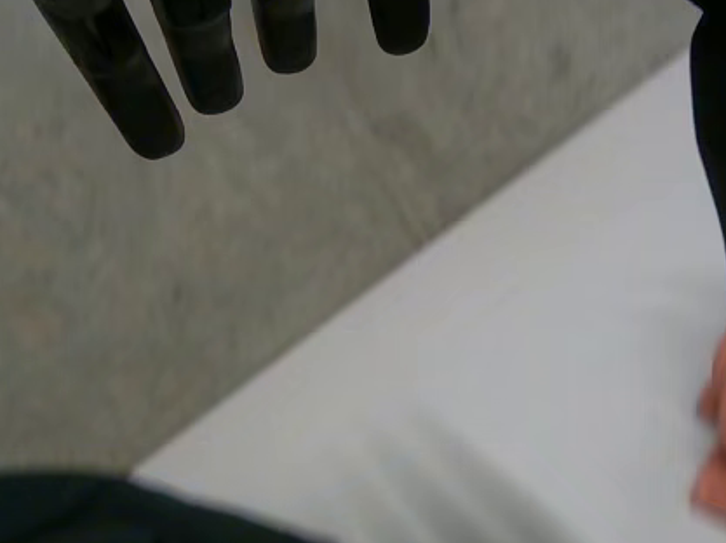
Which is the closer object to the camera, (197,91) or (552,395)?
(197,91)

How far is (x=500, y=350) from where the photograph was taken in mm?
413

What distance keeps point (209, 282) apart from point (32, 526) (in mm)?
299

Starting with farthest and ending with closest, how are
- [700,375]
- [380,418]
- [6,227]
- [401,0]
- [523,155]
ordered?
[523,155], [6,227], [380,418], [700,375], [401,0]

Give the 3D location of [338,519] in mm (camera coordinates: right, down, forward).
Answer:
(-13, 135, 365)

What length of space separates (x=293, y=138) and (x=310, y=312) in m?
0.153

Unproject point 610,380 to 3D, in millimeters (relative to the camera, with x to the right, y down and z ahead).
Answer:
(126, 55, 336)

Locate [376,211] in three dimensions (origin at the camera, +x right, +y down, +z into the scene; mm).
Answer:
(13, -54, 627)

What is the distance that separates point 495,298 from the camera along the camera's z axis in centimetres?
47.5

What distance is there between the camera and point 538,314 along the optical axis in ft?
1.398

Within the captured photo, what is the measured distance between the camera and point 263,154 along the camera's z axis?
584 millimetres

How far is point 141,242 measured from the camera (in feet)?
1.852

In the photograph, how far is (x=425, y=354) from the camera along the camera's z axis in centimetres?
46.4

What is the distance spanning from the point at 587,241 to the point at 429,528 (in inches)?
9.62

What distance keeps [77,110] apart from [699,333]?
17.91 inches

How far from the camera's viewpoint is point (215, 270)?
588 mm

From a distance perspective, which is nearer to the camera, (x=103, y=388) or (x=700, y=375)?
(x=700, y=375)

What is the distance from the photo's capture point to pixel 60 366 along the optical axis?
562 millimetres

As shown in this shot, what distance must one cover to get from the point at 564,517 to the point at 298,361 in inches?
13.23

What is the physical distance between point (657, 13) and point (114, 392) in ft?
2.078

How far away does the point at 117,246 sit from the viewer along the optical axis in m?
0.559

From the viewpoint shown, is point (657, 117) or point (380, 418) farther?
point (657, 117)

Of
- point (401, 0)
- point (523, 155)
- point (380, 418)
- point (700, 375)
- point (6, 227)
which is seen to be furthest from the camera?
point (523, 155)
